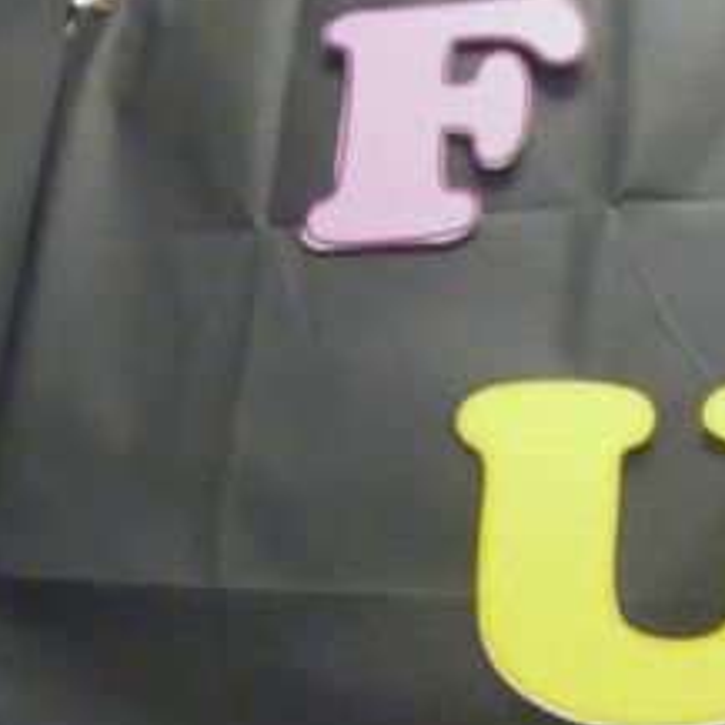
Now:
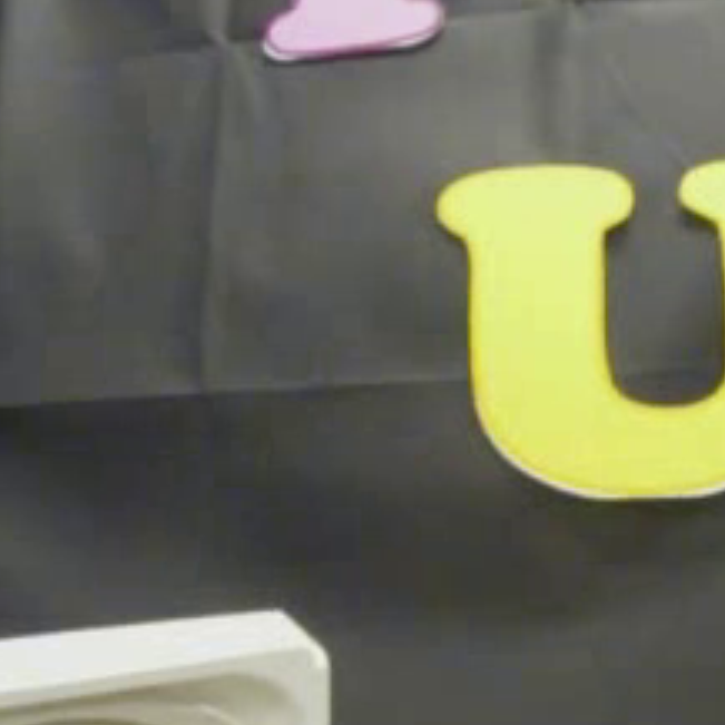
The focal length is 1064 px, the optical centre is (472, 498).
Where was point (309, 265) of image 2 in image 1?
[328, 466]
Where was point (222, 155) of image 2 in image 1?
[253, 342]
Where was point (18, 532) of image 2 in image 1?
[27, 701]
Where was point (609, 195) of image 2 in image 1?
[631, 415]
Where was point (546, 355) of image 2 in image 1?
[554, 581]
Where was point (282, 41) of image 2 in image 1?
[320, 229]
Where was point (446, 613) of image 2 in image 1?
out of view
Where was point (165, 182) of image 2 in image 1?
[197, 363]
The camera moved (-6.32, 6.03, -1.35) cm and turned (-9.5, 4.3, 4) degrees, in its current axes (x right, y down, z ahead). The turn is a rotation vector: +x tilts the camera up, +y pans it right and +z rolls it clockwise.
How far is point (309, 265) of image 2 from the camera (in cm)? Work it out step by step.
Match in image 1: (328, 466)
Lens distortion: too large to triangulate
Depth by eye ≈ 97.9 cm
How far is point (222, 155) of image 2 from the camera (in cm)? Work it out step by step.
Match in image 1: (253, 342)
Lens distortion: too large to triangulate
Depth by eye ≈ 99.8 cm
